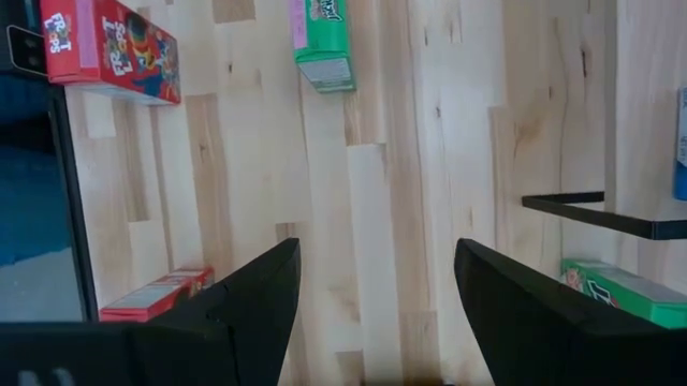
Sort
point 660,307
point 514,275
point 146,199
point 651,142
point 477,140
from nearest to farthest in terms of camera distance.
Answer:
point 514,275 < point 651,142 < point 660,307 < point 477,140 < point 146,199

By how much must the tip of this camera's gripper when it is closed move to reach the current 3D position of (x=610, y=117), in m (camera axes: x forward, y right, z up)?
(0.121, 0.167, 0.071)

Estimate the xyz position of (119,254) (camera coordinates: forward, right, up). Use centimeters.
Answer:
(41.4, -27.3, -7.1)

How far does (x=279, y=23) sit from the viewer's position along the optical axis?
375 millimetres

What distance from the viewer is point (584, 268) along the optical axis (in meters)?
0.348

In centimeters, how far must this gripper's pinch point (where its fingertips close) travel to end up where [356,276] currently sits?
29.8

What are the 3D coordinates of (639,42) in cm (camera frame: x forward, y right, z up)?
(21.8, 18.6, 9.8)

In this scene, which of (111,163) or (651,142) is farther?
(111,163)

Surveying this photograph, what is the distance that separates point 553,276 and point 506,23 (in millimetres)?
280

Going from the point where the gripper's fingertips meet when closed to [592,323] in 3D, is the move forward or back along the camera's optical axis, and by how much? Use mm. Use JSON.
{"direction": "back", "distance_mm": 52}

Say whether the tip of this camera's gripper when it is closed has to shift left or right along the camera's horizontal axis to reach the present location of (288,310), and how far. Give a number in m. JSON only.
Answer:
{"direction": "left", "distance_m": 0.025}

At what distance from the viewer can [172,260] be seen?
1.344 ft

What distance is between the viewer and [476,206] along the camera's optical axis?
0.382 metres

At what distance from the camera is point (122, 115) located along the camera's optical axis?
0.395m

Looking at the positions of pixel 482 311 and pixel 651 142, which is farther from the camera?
pixel 651 142

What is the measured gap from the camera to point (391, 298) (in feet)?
1.305

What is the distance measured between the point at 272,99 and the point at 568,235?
36.0cm

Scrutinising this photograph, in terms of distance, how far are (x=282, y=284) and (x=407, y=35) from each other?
0.353 meters

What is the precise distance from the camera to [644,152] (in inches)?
8.83

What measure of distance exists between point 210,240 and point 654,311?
1.379 ft

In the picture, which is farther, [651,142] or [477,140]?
[477,140]

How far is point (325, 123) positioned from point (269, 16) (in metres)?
0.131

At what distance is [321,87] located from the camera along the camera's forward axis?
0.344 metres

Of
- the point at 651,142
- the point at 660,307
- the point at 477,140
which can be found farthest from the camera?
the point at 477,140

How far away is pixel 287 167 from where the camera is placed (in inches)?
15.36

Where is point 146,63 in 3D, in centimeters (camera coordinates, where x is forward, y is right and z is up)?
(32.6, -19.0, 12.6)

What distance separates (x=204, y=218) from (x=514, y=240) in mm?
354
